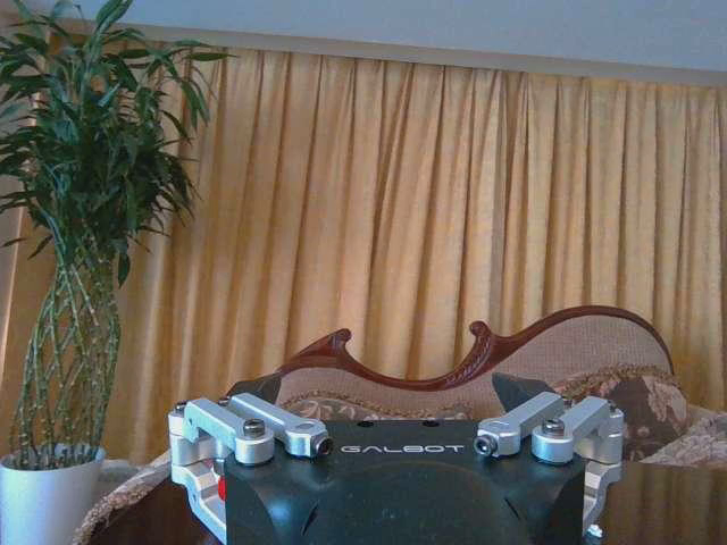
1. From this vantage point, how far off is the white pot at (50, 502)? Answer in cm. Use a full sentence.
Measured from the camera, the white pot at (50, 502) is 157.3 centimeters away.
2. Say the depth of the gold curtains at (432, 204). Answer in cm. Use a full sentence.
The gold curtains at (432, 204) lies at roughly 242.4 centimeters from the camera.
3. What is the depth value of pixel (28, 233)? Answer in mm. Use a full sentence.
Pixel (28, 233) sits 2378 millimeters from the camera.
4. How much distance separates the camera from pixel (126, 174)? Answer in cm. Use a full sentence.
Pixel (126, 174) lies at roughly 170.0 centimeters from the camera.
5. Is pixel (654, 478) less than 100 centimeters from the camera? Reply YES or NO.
YES
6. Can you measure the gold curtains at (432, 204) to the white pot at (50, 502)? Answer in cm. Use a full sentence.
The estimated distance from the white pot at (50, 502) to the gold curtains at (432, 204) is 207.8 centimeters.
